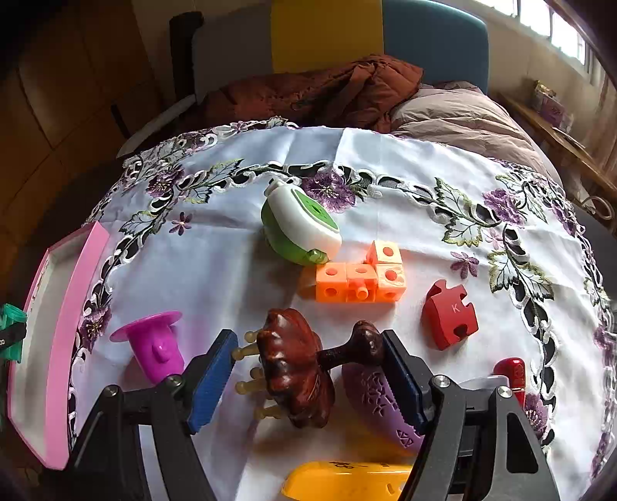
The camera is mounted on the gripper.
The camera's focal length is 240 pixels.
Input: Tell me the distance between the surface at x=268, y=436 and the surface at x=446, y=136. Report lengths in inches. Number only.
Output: 19.2
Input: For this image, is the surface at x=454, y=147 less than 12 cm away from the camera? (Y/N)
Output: N
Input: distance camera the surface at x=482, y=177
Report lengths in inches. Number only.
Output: 8.8
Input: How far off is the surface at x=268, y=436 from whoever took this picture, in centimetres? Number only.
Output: 11.4
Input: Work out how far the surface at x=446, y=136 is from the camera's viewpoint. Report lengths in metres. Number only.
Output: 0.326
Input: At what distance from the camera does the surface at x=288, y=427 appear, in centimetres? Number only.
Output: 11.7
